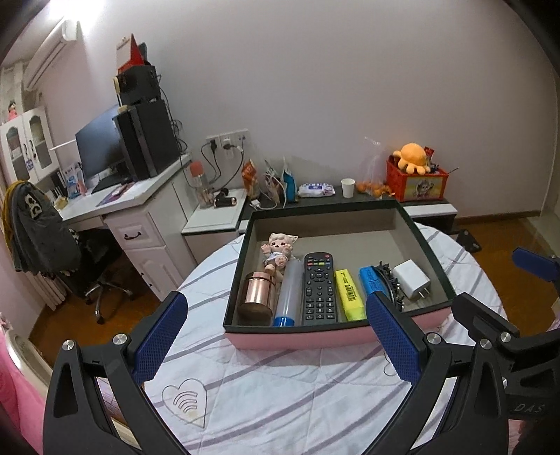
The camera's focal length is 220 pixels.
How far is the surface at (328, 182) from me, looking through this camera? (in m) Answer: About 1.207 m.
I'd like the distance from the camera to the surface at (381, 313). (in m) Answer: About 0.088 m.
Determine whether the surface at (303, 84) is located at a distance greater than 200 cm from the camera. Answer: No.
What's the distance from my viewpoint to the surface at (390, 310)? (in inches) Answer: About 3.3 in.
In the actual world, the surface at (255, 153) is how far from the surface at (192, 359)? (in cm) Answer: About 109.8 cm.
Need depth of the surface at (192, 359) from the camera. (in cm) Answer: About 23.1 cm.
